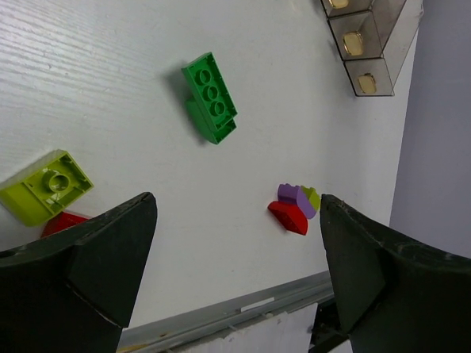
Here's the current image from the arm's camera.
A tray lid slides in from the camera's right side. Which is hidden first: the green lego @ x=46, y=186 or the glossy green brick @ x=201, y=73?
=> the glossy green brick
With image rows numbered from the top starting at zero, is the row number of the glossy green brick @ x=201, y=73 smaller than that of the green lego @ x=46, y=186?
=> yes
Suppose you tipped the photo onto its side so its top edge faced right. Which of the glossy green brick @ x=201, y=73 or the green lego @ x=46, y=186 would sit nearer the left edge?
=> the green lego
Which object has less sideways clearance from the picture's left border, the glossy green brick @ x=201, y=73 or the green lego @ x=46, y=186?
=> the green lego
